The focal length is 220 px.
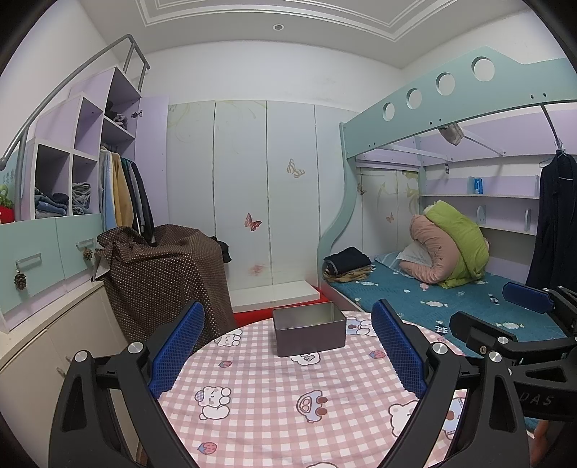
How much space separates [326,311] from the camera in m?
0.506

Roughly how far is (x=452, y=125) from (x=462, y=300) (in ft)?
3.238

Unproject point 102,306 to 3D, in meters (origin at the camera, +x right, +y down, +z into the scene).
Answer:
(-0.790, 0.275, 0.668)

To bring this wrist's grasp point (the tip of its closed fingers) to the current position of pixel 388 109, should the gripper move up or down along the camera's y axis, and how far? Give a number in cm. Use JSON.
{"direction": "up", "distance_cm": 88.1}

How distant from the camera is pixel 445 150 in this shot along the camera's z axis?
158.0cm

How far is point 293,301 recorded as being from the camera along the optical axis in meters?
1.463

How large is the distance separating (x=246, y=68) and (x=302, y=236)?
1.531 meters

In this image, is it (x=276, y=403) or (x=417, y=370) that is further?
(x=276, y=403)

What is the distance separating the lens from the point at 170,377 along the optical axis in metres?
0.072

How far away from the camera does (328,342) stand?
419mm

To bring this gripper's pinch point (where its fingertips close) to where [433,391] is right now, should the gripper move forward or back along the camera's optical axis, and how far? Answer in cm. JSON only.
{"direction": "back", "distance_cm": 8.3}

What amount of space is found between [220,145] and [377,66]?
1.923 meters

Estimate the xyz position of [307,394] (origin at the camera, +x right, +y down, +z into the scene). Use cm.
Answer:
(2.9, 25.0, 30.1)

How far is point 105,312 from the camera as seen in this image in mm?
673

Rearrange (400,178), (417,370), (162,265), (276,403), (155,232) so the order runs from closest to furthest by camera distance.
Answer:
(417,370) → (276,403) → (162,265) → (155,232) → (400,178)

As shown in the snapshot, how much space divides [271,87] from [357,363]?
1.923 metres

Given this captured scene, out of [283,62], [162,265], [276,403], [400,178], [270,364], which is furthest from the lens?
[400,178]

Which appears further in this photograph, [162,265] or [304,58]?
[304,58]

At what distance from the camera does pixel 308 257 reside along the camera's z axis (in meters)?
1.794

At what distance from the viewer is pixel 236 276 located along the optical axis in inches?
65.56

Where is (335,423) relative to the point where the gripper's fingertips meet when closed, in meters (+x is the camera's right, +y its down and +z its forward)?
(0.065, 0.224, 0.103)

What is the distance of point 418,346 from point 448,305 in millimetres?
1300

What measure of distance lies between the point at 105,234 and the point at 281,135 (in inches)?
54.74

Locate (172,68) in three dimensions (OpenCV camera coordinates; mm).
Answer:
(-994, -1466, 1260)

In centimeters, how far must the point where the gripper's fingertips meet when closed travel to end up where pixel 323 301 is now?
142.9

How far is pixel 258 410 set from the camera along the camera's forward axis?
0.268 meters
